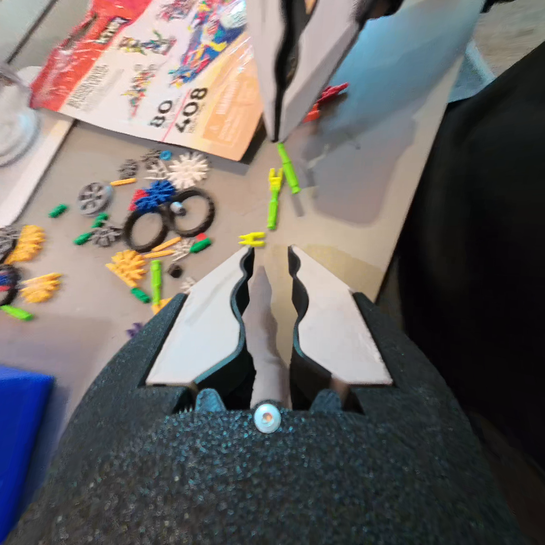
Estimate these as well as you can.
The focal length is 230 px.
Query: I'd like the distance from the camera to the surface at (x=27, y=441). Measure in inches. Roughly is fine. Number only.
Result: 6
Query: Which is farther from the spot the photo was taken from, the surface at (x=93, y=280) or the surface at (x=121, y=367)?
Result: surface at (x=93, y=280)
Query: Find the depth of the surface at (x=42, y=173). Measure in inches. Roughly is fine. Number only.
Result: 10
